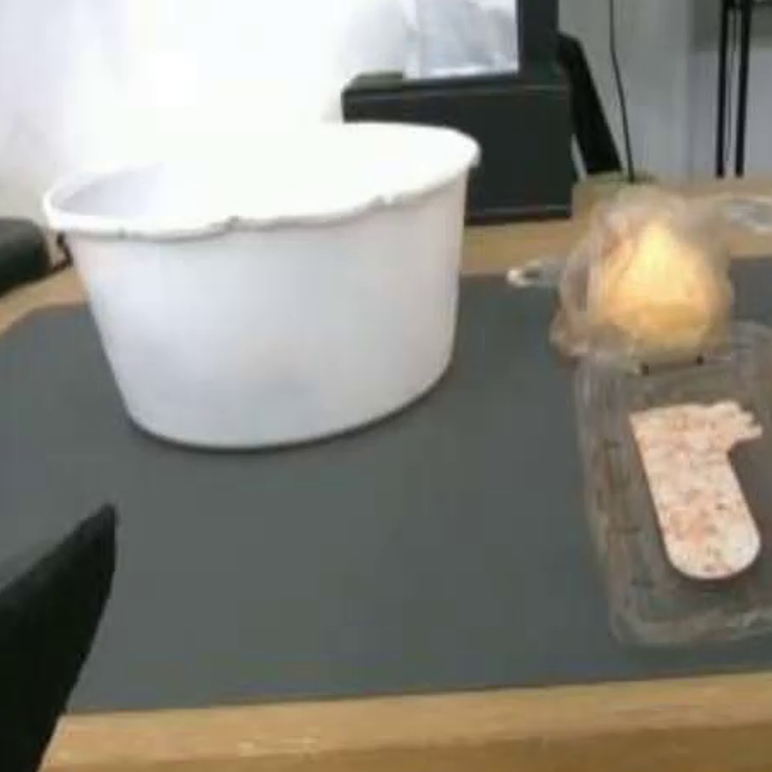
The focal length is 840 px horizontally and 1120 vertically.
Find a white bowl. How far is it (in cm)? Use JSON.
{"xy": [271, 274], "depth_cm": 39.3}
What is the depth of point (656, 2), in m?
2.837
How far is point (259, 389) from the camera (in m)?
0.421
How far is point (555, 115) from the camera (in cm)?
73.9
